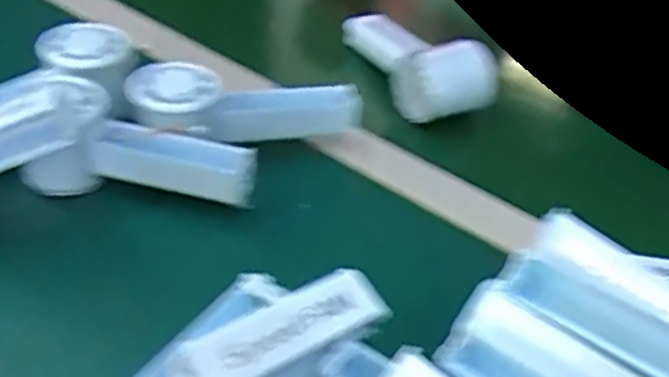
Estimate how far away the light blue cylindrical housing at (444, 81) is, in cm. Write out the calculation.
Edge pixels: (391, 95), (498, 67)
Real size: about 8.7 cm
Size in the image = sqrt((498 - 391)^2 + (95 - 67)^2) = 111 px
Focal length: about 710 px
Depth = focal length * real size / size in the image = 710 * 8.7 / 111 = 55.6 cm
